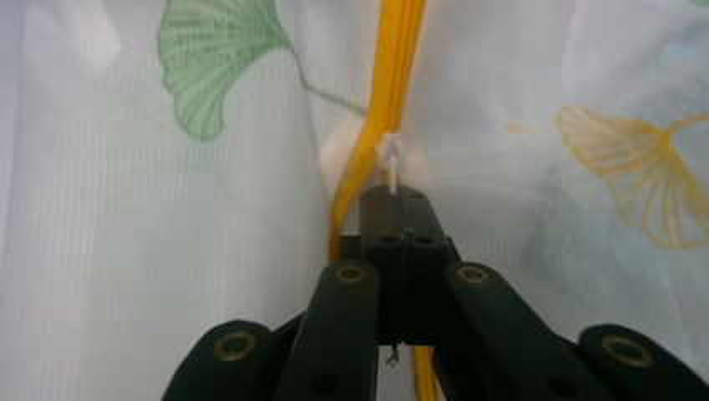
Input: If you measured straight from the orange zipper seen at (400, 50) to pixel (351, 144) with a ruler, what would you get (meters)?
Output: approx. 0.029 m
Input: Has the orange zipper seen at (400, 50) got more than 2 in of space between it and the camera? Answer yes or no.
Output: yes
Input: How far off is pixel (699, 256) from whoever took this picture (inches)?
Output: approx. 4.7 in
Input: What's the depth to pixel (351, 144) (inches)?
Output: approx. 4.0 in
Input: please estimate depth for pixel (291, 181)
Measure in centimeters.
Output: approx. 9.3 cm
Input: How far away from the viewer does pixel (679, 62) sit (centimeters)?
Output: approx. 13.5 cm
